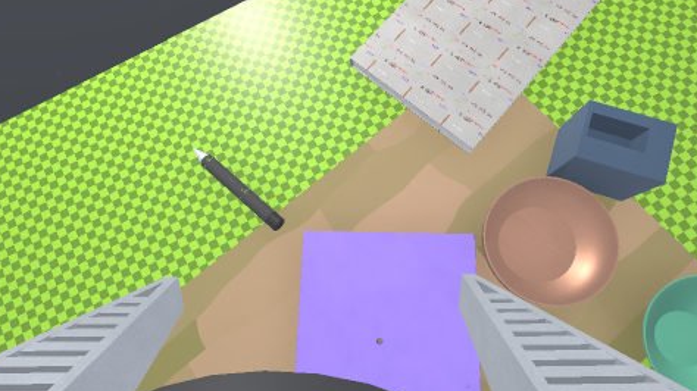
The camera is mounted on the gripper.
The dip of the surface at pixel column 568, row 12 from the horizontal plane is 0°.
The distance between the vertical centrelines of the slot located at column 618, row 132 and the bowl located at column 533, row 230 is 10.8 cm.
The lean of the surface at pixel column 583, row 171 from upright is 0°.
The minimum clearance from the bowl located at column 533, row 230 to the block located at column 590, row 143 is 1.1 cm.
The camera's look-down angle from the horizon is 74°.
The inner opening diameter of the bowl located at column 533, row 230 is 11.8 cm.
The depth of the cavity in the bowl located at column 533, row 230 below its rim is 3.1 cm.
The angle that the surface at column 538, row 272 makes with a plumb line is 90°.
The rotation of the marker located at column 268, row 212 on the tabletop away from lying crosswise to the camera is 41°.
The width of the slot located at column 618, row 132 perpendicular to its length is 2.4 cm.
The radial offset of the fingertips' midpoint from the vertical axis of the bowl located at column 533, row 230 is 18.2 cm.
